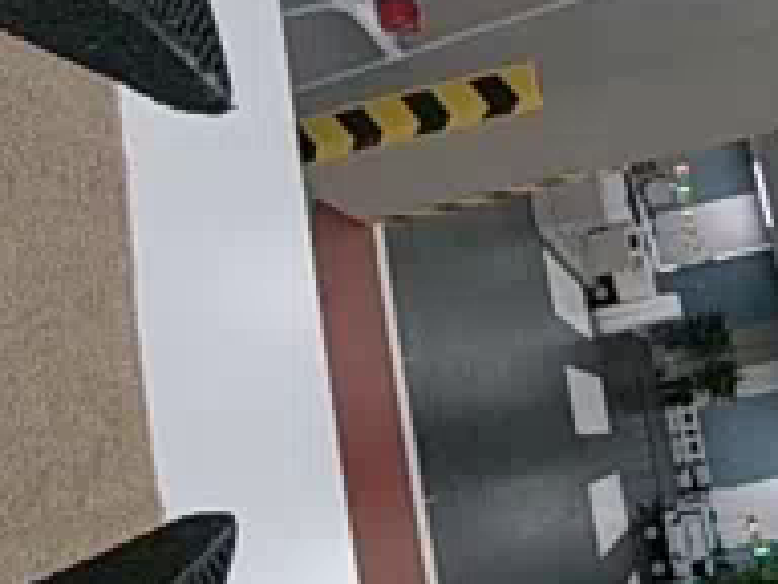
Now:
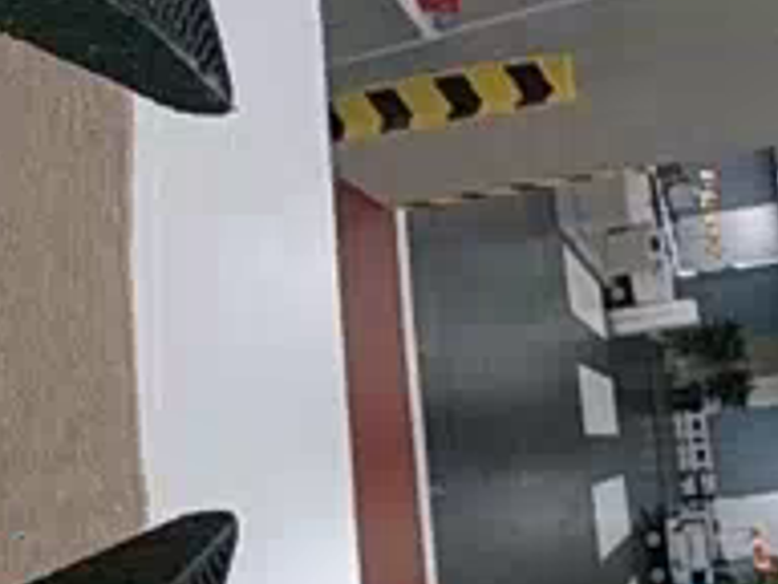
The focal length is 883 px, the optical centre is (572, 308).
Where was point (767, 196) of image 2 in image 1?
[743, 186]
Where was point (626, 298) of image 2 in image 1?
[608, 296]
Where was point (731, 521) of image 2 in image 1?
[727, 510]
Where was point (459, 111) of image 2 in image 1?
[428, 126]
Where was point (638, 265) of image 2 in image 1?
[618, 263]
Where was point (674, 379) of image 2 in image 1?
[662, 373]
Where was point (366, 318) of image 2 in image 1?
[351, 334]
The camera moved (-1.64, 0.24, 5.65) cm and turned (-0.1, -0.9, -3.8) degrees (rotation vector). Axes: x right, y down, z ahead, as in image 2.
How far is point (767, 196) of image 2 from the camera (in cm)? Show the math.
Match in image 1: (743, 186)
Lens distortion: small
Without the rotation = (743, 186) rotated by (0.1, 0.9, 3.8) degrees = (765, 196)
Disparity in x = 765 - 767 = -2 px, too small to triangulate
Depth ≈ 1083.9 cm
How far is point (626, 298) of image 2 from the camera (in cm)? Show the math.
Match in image 1: (608, 296)
Lens distortion: small
Without the rotation = (608, 296) rotated by (0.1, 0.9, 3.8) degrees = (623, 297)
Disparity in x = 623 - 626 = -3 px, too small to triangulate
Depth ≈ 948.2 cm
